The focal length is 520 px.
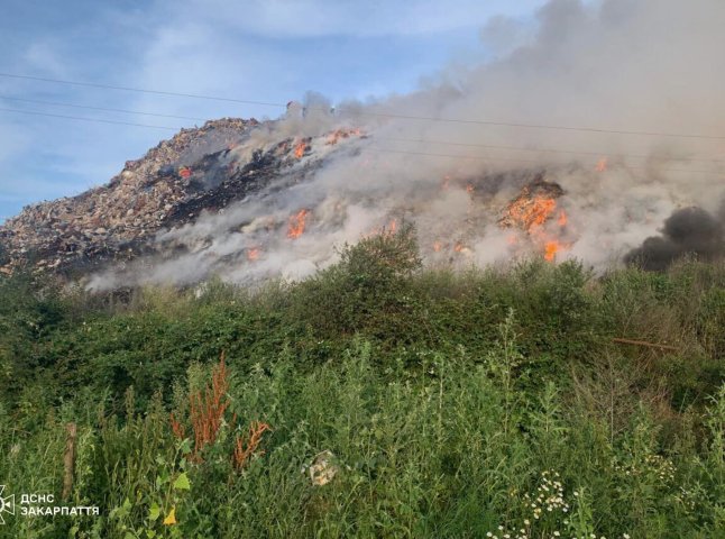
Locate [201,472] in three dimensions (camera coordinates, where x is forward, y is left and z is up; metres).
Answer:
(3.43, 1.06, -1.33)

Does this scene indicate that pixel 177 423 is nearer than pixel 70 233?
Yes

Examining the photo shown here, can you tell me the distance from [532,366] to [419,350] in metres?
1.63

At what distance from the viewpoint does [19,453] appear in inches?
165

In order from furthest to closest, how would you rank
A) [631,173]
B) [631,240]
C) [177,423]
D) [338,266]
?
[631,173], [631,240], [338,266], [177,423]

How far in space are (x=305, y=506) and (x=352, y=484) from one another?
37cm

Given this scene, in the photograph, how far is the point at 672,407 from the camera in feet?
22.1

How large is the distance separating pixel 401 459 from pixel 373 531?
0.61 m

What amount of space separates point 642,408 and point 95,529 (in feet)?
14.4

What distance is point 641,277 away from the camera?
34.6 feet

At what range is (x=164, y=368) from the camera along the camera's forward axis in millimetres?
7832

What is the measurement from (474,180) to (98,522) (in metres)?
20.2

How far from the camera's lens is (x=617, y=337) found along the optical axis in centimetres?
806

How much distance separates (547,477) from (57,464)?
12.0ft

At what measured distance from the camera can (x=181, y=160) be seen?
101ft

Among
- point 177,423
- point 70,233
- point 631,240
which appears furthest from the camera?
point 70,233

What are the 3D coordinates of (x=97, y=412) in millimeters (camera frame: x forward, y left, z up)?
(5355, 2716, -1464)

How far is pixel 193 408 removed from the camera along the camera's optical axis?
3.67 metres

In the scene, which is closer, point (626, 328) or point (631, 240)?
point (626, 328)

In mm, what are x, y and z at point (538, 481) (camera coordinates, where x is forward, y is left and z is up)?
(4070, -1366, -1645)

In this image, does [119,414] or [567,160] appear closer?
[119,414]

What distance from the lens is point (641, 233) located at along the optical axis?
16250mm

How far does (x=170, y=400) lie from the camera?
7312mm
